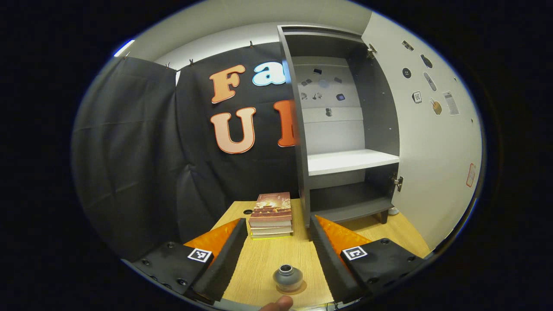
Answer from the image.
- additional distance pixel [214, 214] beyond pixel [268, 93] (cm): 13.9
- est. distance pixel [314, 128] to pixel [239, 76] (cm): 67.6
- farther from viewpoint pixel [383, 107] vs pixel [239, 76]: pixel [239, 76]
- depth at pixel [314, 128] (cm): 62.2
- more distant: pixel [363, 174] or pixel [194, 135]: pixel [194, 135]
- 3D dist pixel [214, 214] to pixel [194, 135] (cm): 69.9
